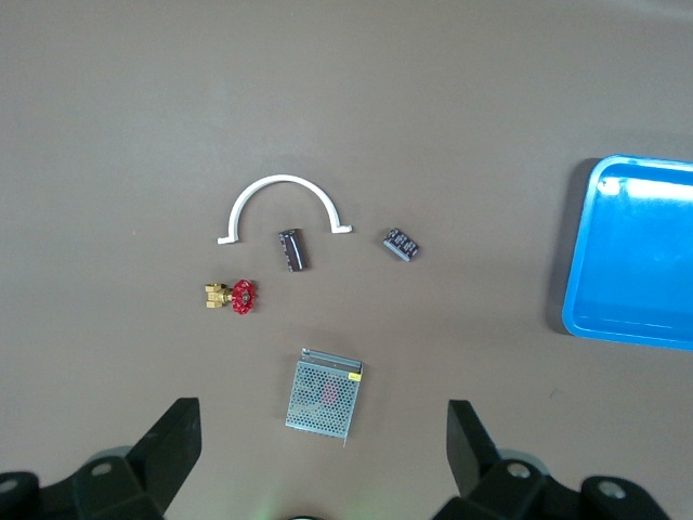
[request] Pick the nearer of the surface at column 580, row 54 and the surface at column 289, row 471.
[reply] The surface at column 580, row 54.
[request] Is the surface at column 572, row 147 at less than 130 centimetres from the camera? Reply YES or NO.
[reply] YES.
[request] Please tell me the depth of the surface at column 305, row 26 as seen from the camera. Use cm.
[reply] 59.6 centimetres.
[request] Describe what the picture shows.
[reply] A white curved handle, two dark cylindrical capacitors, a brass valve with a red handwheel and a perforated metal box lie on a grey surface, with part of a blue tray at the right and black gripper fingers at the bottom.
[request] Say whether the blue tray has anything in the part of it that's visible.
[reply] No, it looks empty.
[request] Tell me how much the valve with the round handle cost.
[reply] The photo can't show what the valve cost.
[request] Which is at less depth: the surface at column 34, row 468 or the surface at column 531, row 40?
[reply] The surface at column 531, row 40.
